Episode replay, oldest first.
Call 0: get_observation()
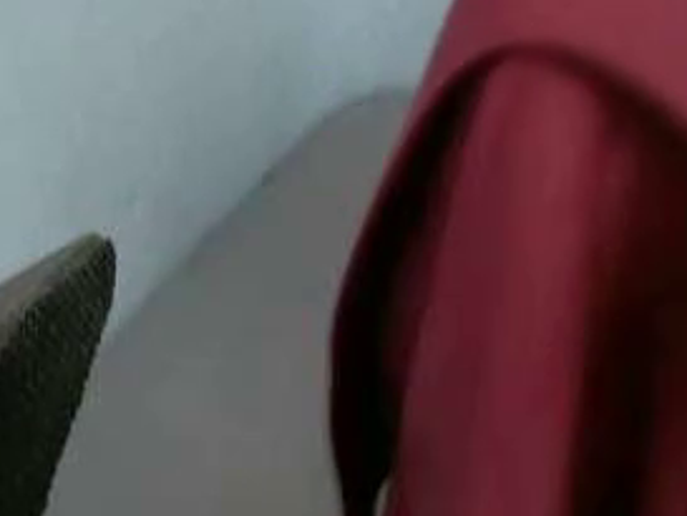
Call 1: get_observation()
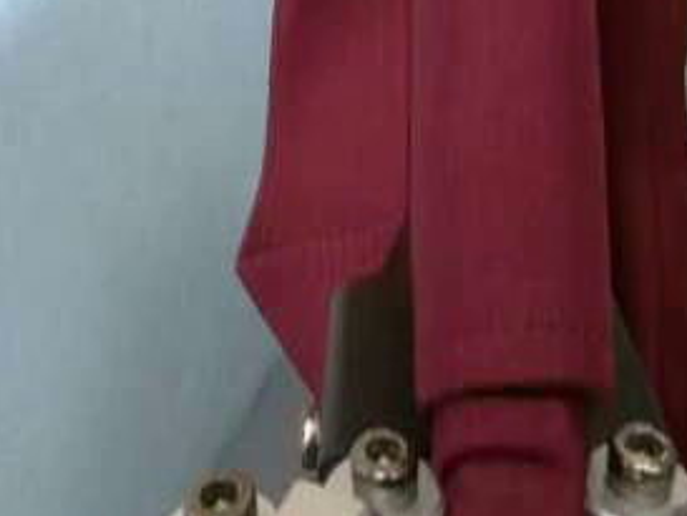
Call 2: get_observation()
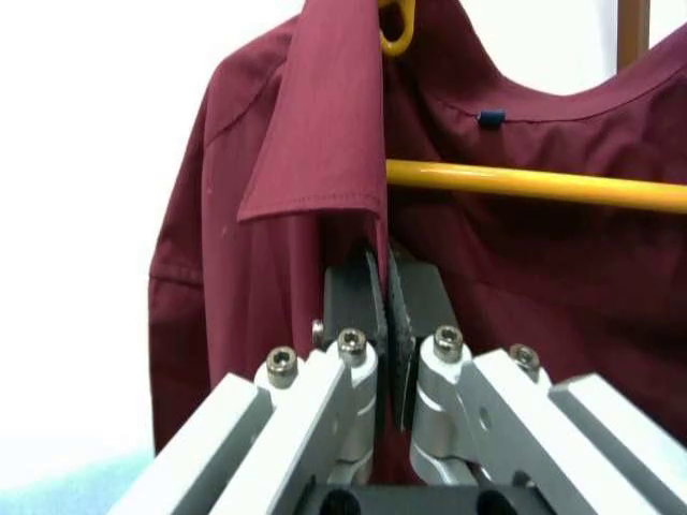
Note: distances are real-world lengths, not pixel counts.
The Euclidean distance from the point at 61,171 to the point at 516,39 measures 849 millimeters.
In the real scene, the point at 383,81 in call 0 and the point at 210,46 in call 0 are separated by 238 millimeters, point to point.
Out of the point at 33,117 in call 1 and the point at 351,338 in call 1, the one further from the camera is the point at 33,117 in call 1.
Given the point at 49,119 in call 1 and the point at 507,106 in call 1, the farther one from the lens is the point at 49,119 in call 1.
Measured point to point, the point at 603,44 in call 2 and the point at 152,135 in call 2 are 939 millimeters apart.
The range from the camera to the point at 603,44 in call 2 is 763 millimeters.
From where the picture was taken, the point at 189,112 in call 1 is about 674 millimeters away.
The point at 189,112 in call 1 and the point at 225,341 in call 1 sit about 156 millimeters from each other.
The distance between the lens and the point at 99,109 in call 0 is 677 millimeters.
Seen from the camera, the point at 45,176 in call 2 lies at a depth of 519 millimeters.
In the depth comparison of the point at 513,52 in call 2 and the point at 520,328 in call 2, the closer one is the point at 520,328 in call 2.
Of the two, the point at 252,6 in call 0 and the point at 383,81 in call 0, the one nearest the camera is the point at 252,6 in call 0.
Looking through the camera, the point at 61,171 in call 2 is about 526 millimeters away.
